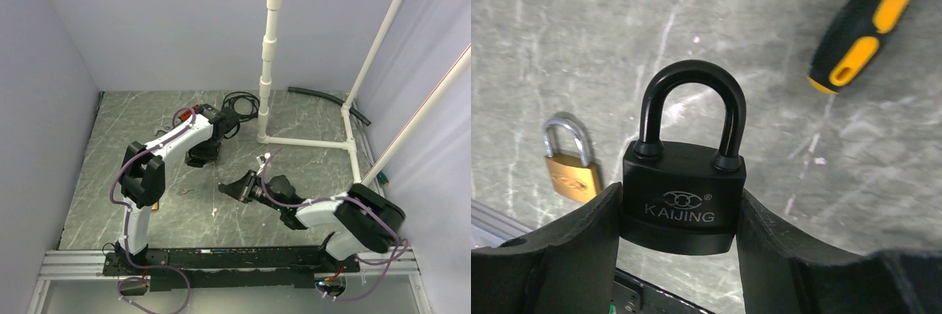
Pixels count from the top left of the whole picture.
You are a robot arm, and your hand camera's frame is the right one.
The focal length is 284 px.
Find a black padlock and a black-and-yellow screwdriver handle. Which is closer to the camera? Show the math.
Black padlock: pixel (682, 176), depth ≈ 11.9 cm
Black-and-yellow screwdriver handle: pixel (857, 39), depth ≈ 14.3 cm
Depths: 11.9 < 14.3
Answer: black padlock
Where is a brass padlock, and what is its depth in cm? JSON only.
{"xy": [572, 171], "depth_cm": 30.7}
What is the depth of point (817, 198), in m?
0.227
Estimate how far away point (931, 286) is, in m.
0.031
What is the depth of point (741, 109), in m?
0.117
